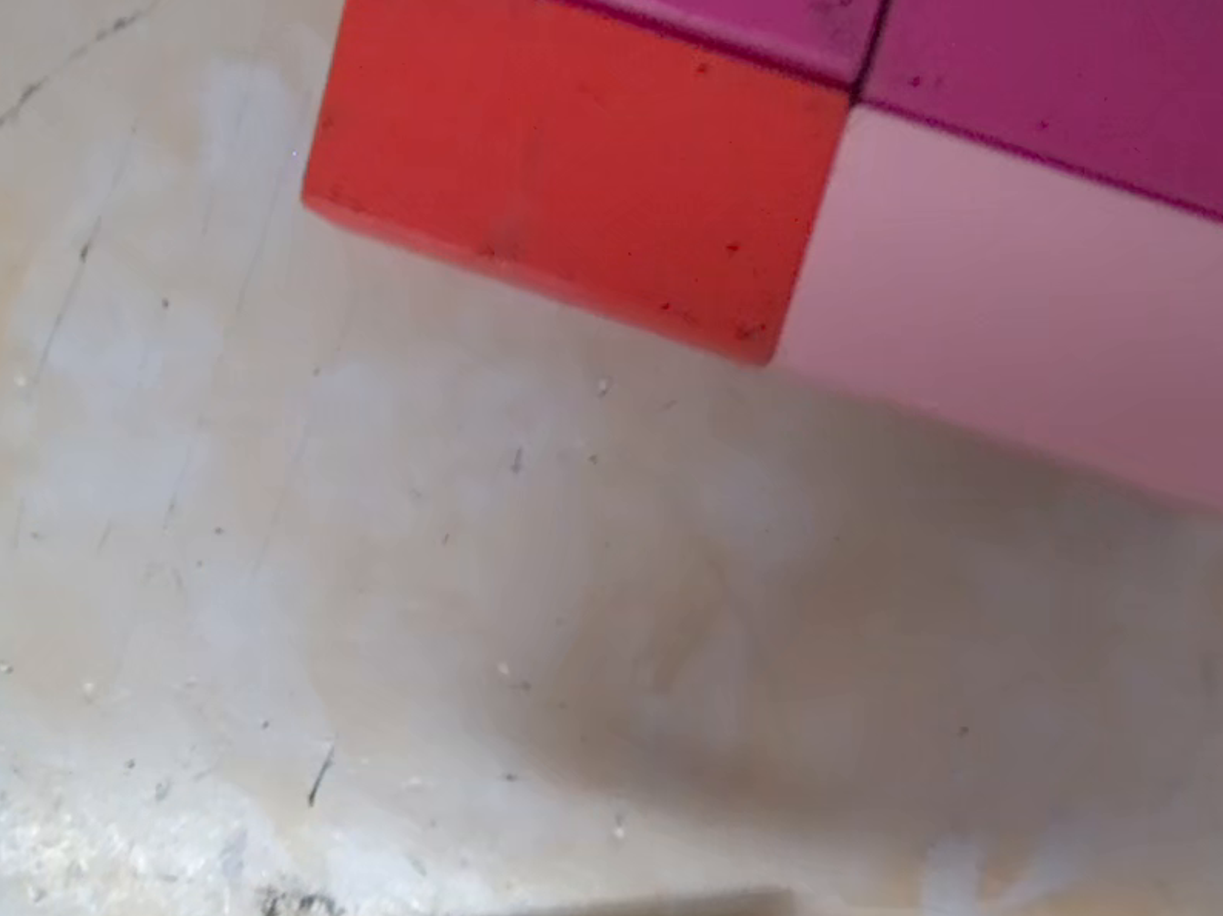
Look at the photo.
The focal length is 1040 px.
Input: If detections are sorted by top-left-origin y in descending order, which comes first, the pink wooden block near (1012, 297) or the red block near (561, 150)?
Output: The pink wooden block.
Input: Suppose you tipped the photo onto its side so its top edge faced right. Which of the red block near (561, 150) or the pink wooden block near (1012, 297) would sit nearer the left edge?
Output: The pink wooden block.
